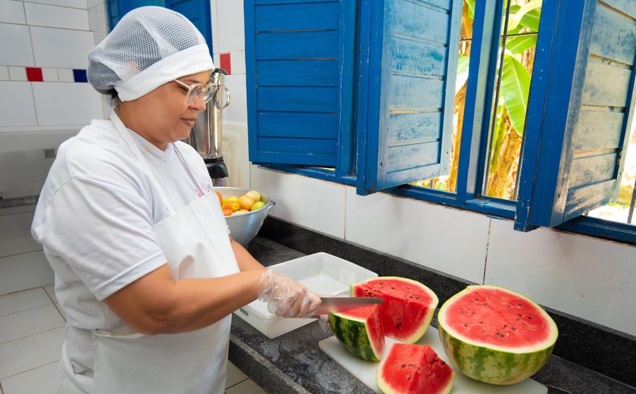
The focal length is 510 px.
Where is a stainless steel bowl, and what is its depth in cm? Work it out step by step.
Pixel: (247, 220)
Opposite edges: (239, 187), (250, 240)
Size in pixels = √((250 - 239)² + (240 - 187)²) = 54 px
Physical size ≈ 17.5 cm
Distance from the camera = focal length × physical size / size in pixels = 510 × 17.5 / 54 = 165.3 cm
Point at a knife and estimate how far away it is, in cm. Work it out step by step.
Pixel: (335, 304)
Opposite edges: (267, 309), (382, 300)
Size in pixels = √((382 - 267)² + (309 - 300)²) = 115 px
Physical size ≈ 26.4 cm
Distance from the camera = focal length × physical size / size in pixels = 510 × 26.4 / 115 = 117.1 cm
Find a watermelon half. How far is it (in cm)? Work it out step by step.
Pixel: (495, 334)
Opposite edges: (438, 317), (551, 351)
Size in pixels = √((551 - 438)² + (351 - 317)²) = 118 px
Physical size ≈ 24.7 cm
Distance from the camera = focal length × physical size / size in pixels = 510 × 24.7 / 118 = 106.8 cm
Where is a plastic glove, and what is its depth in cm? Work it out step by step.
Pixel: (287, 295)
Opposite edges: (259, 280), (315, 310)
Size in pixels = √((315 - 259)² + (310 - 280)²) = 64 px
Physical size ≈ 13.5 cm
Distance from the camera = focal length × physical size / size in pixels = 510 × 13.5 / 64 = 107.6 cm
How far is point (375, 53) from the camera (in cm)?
125.4
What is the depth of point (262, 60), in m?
1.753
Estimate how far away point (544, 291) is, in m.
1.252
